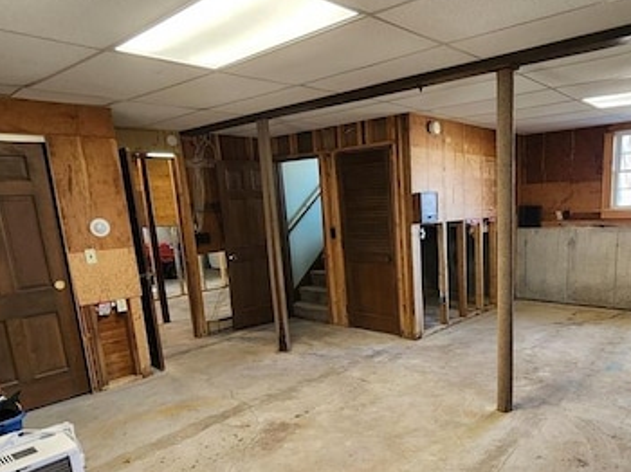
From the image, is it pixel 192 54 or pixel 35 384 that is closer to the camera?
pixel 192 54

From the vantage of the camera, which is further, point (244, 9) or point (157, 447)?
point (157, 447)

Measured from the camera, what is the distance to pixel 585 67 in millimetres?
3416

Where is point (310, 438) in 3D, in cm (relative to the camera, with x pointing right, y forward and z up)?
(-2, 318, -142)

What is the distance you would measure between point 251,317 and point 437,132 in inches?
136

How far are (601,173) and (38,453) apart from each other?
22.5 feet

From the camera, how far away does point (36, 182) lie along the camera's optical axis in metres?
4.48

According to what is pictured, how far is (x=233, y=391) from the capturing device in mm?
4228

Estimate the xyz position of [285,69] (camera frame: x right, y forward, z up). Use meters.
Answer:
(-0.15, 3.48, 1.08)

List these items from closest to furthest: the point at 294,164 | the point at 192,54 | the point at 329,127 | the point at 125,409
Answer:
the point at 192,54
the point at 125,409
the point at 329,127
the point at 294,164

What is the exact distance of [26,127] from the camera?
444cm

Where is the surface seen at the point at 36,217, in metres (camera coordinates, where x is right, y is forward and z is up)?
(-2.22, 4.47, 0.09)

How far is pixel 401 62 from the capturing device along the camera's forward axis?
3.34m

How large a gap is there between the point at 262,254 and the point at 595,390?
4.54m

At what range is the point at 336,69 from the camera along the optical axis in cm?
352

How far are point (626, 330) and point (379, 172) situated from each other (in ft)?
11.4

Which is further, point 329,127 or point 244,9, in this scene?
point 329,127

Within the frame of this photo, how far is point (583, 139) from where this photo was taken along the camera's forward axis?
21.1ft

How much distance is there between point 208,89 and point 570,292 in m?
5.50

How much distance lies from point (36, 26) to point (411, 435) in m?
3.07

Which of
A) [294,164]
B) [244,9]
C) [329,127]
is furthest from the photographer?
[294,164]

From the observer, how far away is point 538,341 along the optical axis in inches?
190

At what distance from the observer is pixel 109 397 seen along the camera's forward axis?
4.45 m
